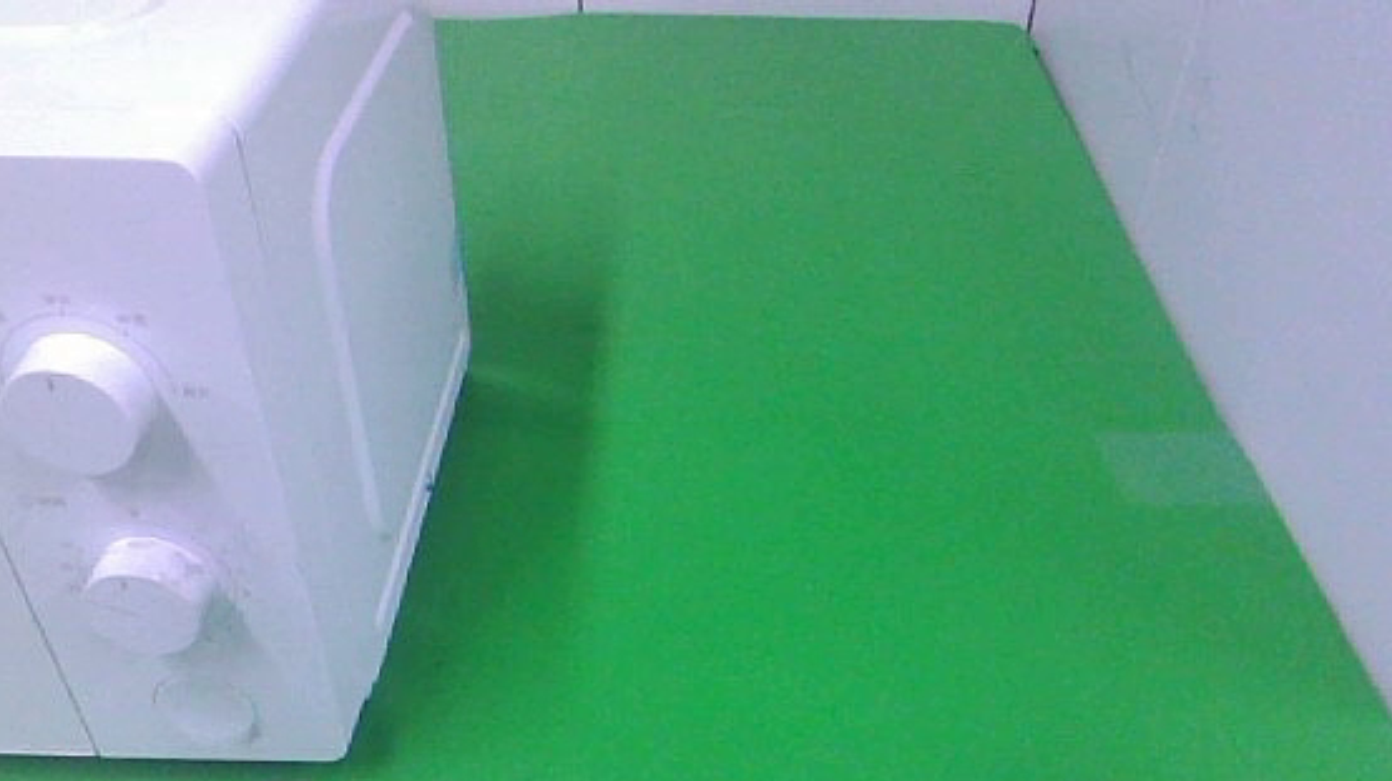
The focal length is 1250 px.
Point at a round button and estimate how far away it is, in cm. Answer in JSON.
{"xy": [79, 403], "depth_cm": 33.7}
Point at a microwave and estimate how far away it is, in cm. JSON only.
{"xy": [167, 295], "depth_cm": 33.2}
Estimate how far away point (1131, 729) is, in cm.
50.3
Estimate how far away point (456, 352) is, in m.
0.62
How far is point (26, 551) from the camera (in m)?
0.39
